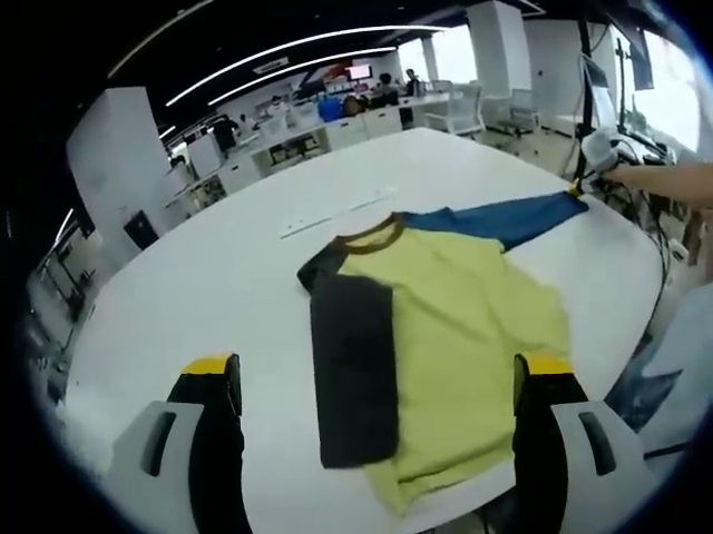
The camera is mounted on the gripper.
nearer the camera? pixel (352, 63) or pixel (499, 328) Pixel (499, 328).
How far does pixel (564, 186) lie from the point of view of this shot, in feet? 1.5 feet.
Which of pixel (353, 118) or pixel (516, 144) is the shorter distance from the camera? Pixel (353, 118).
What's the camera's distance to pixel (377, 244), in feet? 1.4 feet.
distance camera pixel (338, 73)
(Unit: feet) 20.3 feet.
